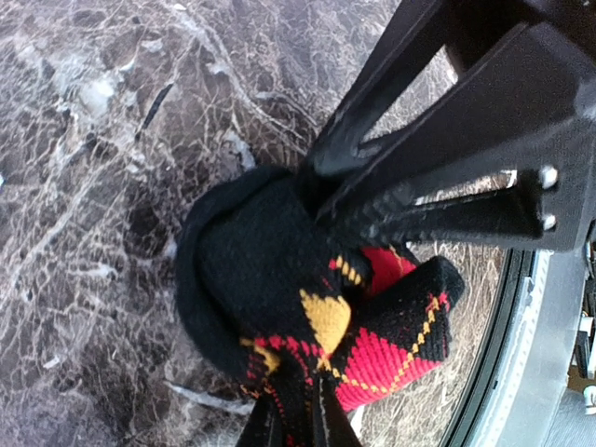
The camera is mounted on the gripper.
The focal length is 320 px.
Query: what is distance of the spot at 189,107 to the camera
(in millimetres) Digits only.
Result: 92
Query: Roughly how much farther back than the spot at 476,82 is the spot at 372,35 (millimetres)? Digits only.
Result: 87
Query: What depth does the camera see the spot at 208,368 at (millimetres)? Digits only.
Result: 91
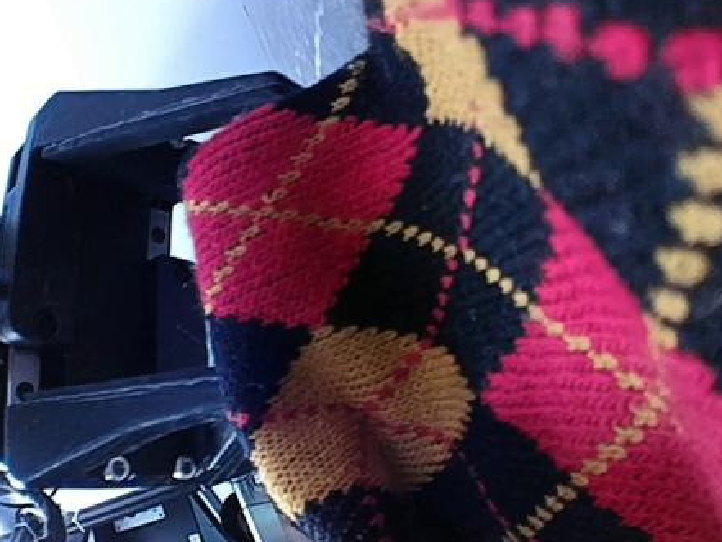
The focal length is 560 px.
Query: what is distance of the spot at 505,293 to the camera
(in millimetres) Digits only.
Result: 65
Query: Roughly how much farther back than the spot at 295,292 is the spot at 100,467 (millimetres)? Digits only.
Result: 35
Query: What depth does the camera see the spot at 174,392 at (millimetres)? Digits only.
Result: 101
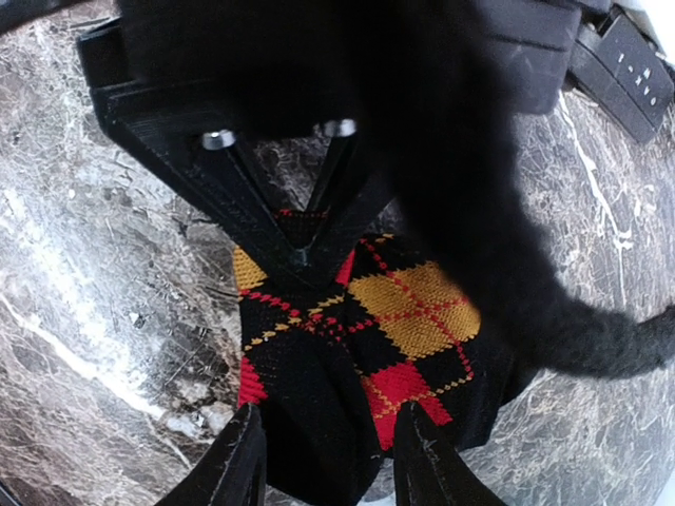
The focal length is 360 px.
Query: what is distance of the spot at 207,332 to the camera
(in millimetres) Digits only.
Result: 113
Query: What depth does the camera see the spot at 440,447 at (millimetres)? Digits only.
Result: 68
